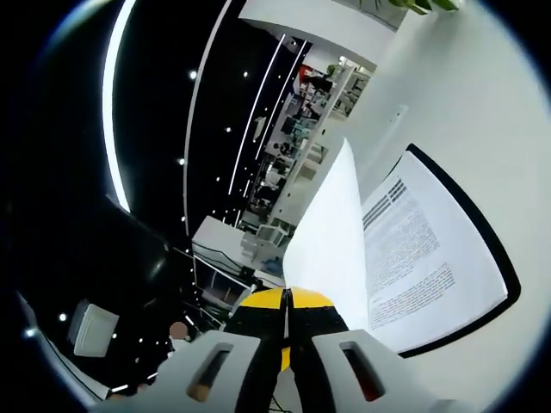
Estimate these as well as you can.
the point at (384, 297) vs the point at (374, 109) closest: point at (384, 297)
point-to-point distance the point at (384, 297)–the point at (317, 81) (feet): 15.7
camera-to-point at (183, 163) distance (feet): 9.7
which nearer the point at (191, 243) vs the point at (317, 81): point at (317, 81)
estimated depth of the point at (215, 235) (feet): 14.9
the point at (215, 235) → the point at (184, 157) length (feet): 7.7
sensor-to-point at (184, 157) distance (feet): 9.3
line length the point at (374, 109) to the point at (191, 243) (feet): 16.3
